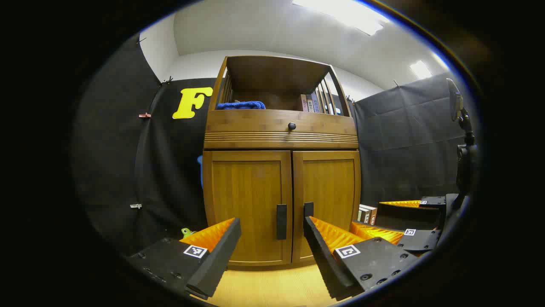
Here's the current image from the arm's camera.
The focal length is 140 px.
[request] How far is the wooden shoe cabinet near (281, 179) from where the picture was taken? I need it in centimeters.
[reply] approx. 41.5 centimeters
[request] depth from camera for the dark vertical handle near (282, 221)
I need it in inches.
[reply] approx. 14.4 inches
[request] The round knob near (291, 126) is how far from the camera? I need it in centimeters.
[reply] approx. 43.0 centimeters
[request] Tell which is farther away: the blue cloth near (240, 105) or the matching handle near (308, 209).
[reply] the blue cloth
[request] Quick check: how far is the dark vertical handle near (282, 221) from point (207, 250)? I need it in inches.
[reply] approx. 13.5 inches
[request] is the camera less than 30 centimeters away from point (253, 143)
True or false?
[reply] false
